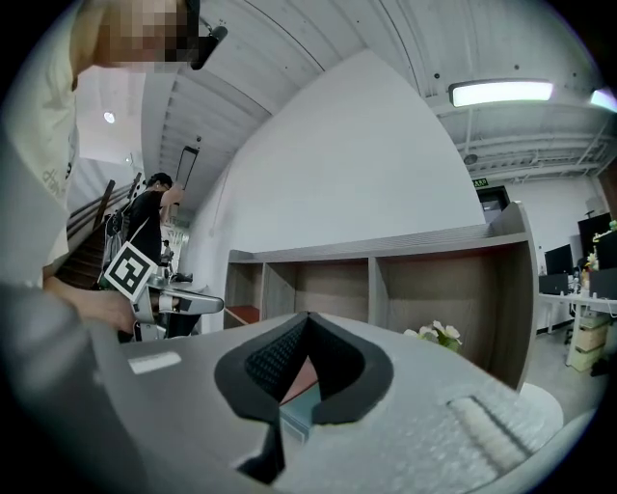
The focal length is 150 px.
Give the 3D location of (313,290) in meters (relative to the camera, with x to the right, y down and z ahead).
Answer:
(0.017, 0.155, 0.448)

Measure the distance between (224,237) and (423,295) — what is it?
52.24 inches

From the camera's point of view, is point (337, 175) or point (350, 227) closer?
point (350, 227)

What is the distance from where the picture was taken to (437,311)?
229 millimetres

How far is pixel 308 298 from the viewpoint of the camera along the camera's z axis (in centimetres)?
45.3

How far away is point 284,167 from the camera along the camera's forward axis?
73.4 centimetres

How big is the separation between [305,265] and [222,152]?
2.319m

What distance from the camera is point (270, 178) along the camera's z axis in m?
0.811

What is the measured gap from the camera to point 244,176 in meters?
1.171

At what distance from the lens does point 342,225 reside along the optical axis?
0.432 meters

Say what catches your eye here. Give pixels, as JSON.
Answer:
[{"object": "pink book", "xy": [301, 381]}, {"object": "blue book", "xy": [295, 421]}]

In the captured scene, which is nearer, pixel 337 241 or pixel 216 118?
pixel 337 241

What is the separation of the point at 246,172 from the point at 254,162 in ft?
0.466

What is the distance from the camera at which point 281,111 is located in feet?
3.462

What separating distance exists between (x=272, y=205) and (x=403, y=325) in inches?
28.24

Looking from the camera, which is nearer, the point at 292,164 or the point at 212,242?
the point at 292,164

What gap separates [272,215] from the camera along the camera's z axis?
701 millimetres

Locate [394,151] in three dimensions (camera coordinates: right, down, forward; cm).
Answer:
(26.2, -27.3, 36.1)
